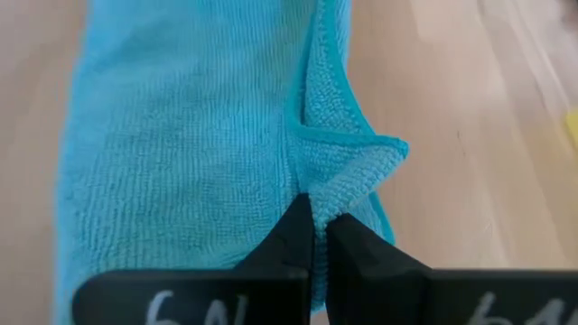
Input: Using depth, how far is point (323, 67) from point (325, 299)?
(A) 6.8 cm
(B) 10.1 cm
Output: B
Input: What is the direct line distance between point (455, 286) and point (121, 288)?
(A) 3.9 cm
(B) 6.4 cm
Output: A
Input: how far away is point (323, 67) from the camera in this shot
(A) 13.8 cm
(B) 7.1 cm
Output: A
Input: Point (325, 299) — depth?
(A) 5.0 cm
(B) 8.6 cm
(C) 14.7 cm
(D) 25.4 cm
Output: B
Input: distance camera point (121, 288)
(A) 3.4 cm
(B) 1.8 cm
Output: A
